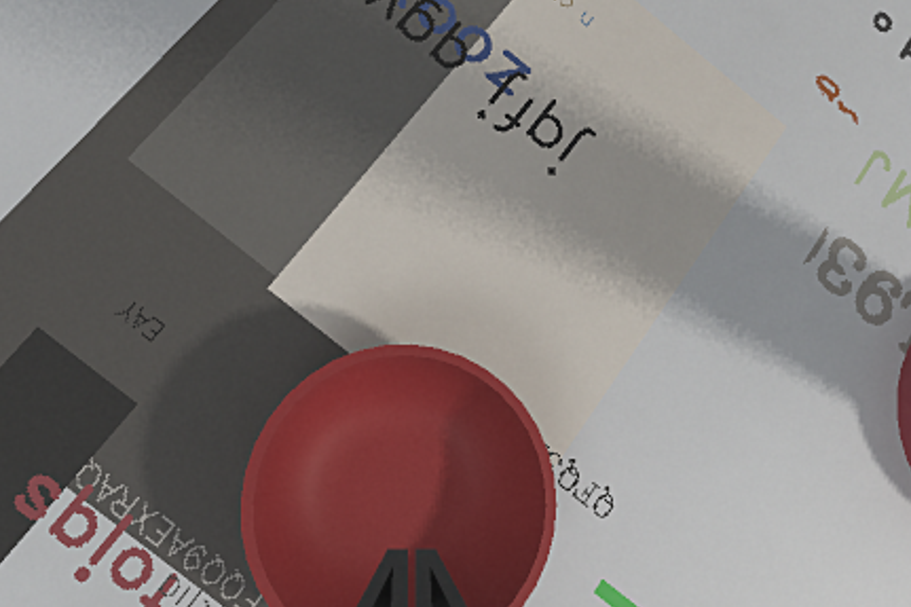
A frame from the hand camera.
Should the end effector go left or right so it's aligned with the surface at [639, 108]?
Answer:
right
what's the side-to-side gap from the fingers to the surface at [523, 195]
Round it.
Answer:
right 4 cm
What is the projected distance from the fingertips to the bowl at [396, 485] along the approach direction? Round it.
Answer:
9 cm
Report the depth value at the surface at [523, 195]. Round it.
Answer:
24 cm
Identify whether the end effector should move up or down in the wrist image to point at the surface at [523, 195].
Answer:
up
